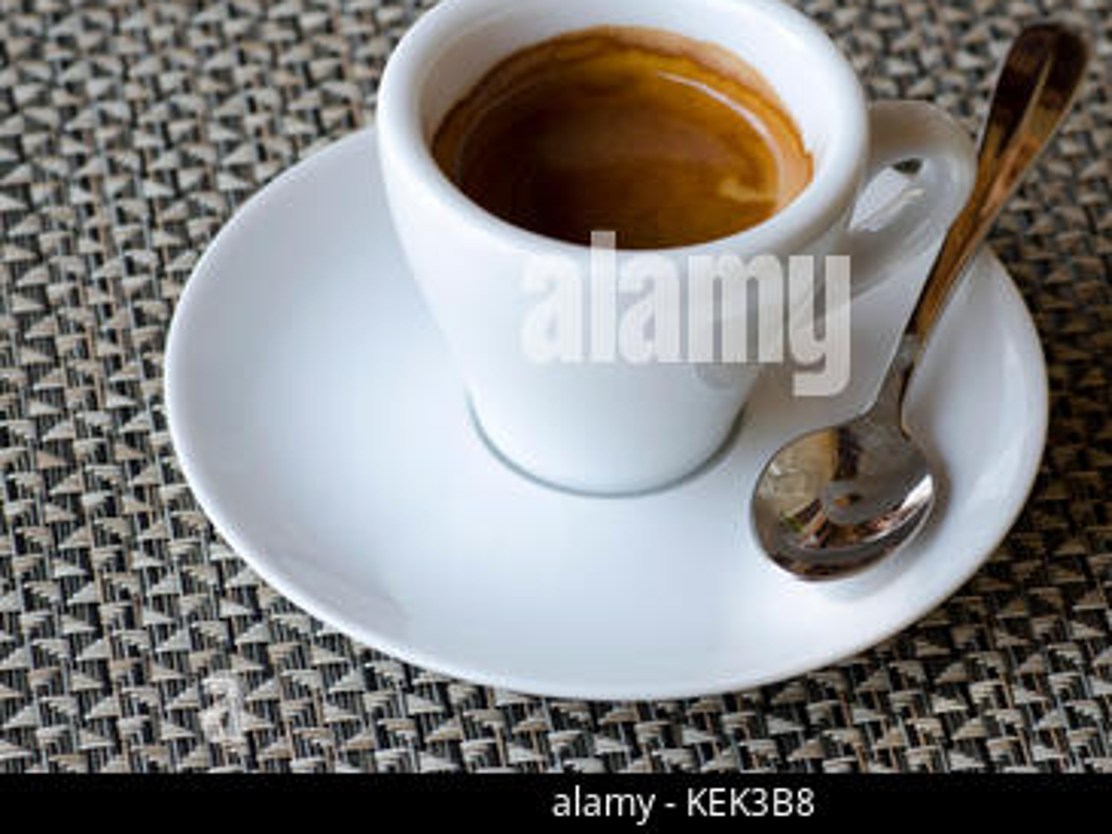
Input: What is the Euclidean distance between the spoon handle at (1003,156) and the white saucer at (522,552)?
A. 0.067 meters
B. 0.197 meters
C. 0.096 meters
D. 0.138 meters
Output: C
Input: Estimate the distance between the camera and the white espresso cup at (495,251).
A. 0.229 meters
B. 0.107 meters
C. 0.335 meters
D. 0.157 meters
Output: C
Input: The cup rim at (510,235) closer than 0.7 meters to the lens?
A. No
B. Yes
Output: B
Input: Find out if the metal spoon at (881,452) is farther than 0.19 meters from the camera
A. No
B. Yes
Output: B
